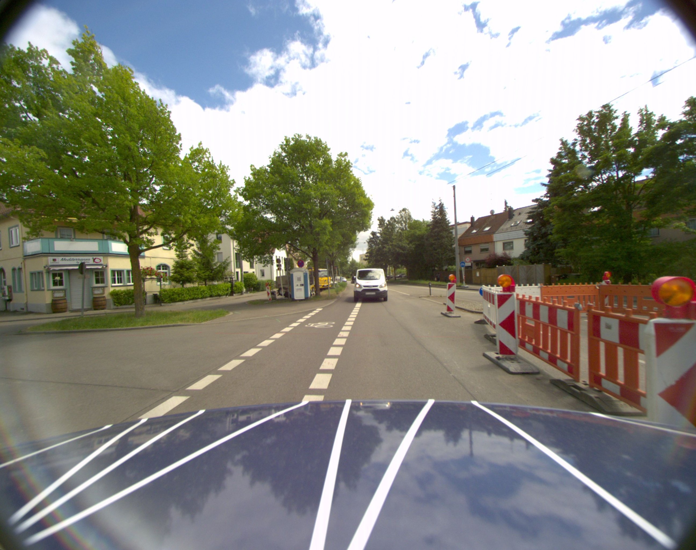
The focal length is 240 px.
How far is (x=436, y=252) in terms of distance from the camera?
130 feet

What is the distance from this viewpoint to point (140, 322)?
10332 millimetres

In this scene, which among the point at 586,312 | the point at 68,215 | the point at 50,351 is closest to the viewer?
the point at 50,351

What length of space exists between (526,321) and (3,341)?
1595 centimetres

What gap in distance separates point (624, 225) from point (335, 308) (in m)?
16.2

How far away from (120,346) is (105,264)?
15.7 meters

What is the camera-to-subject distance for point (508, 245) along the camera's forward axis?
1326 inches

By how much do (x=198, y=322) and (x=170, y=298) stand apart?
1288 centimetres

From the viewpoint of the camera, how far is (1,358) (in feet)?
20.6

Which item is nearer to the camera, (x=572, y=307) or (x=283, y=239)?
(x=572, y=307)

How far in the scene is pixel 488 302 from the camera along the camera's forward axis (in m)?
6.22

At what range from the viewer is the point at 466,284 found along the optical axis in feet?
101

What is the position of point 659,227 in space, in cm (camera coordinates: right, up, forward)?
(1991, 323, 1572)

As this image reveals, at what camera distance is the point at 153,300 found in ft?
63.9

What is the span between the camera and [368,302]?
52.1ft

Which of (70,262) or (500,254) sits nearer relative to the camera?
(70,262)

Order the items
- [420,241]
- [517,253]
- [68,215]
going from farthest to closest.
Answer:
[420,241]
[517,253]
[68,215]

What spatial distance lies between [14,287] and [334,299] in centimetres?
2445

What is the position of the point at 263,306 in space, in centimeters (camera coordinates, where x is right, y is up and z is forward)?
(-569, -189, 1623)

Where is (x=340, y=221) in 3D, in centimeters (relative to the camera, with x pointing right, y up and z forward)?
(-61, 365, 1578)

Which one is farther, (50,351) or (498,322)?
(50,351)

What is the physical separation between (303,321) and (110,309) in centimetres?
1784

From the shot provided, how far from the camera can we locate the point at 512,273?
73.4ft
